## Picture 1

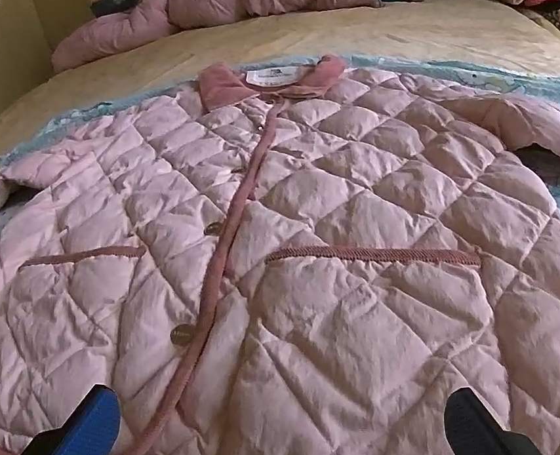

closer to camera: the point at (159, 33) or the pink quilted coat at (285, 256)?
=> the pink quilted coat at (285, 256)
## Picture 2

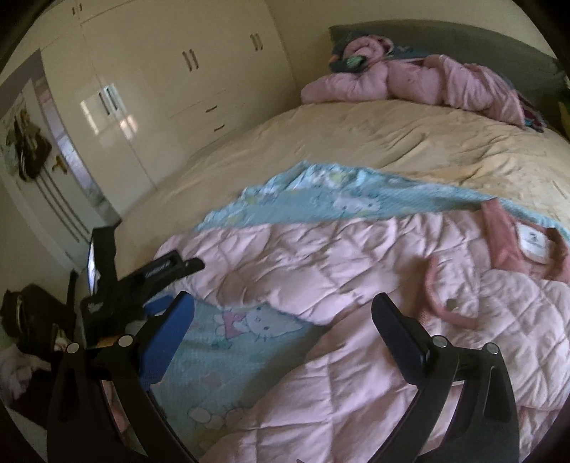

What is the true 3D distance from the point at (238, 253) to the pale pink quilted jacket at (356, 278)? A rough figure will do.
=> 19 cm
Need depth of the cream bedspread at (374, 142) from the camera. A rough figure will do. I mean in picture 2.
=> 60 cm
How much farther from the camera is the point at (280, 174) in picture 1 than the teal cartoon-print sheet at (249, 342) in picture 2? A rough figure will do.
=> 11 cm
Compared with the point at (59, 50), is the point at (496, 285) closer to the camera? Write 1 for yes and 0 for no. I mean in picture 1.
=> 1
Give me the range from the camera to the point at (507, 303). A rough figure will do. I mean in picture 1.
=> 21 cm
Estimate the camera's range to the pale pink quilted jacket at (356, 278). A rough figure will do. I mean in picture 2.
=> 25 cm
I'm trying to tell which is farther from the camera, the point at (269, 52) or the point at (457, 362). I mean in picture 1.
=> the point at (269, 52)
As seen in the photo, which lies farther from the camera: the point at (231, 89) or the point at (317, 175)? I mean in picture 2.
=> the point at (231, 89)
